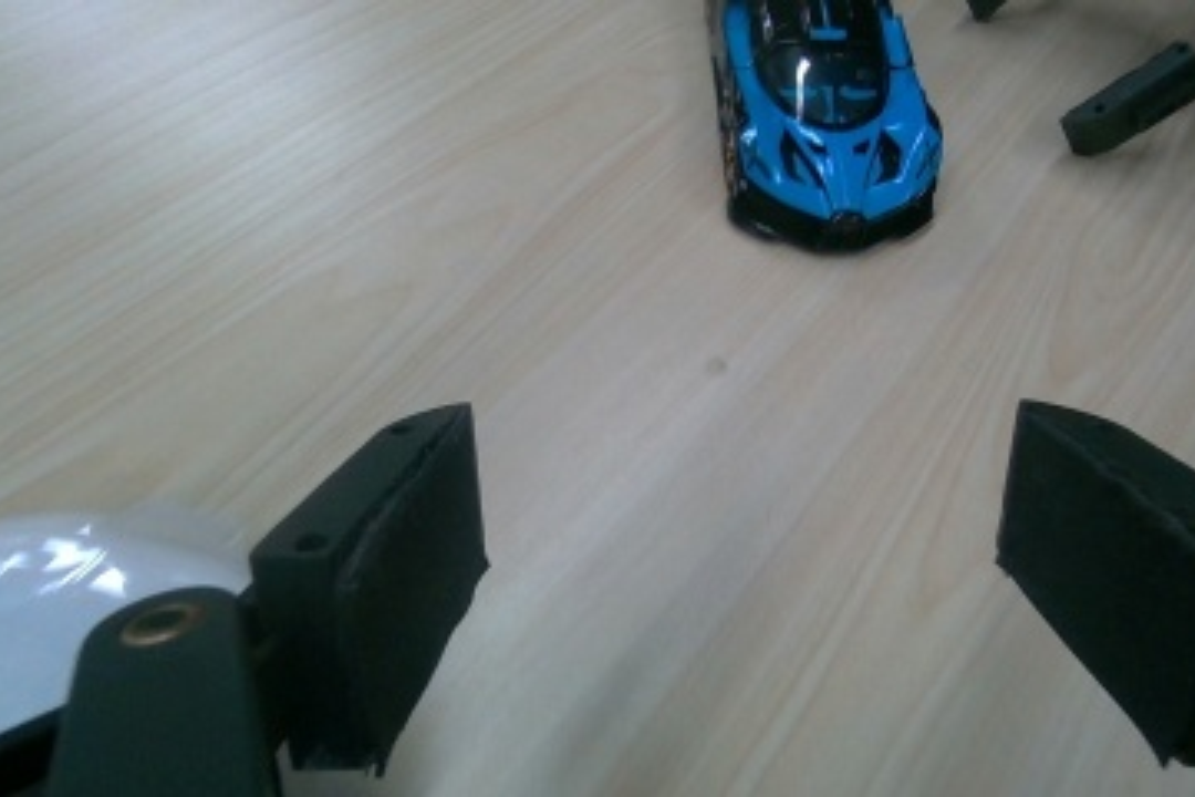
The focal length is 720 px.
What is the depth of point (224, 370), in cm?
19.6
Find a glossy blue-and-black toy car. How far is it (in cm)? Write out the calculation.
Pixel: (828, 124)
Opposite edges: (721, 124), (937, 124)
Size in pixels = 937 - 721 = 216 px
True size ≈ 6.8 cm
Distance from the camera = focal length × true size / size in pixels = 720 × 6.8 / 216 = 22.7 cm
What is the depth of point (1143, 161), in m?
0.260
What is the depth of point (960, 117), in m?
0.267
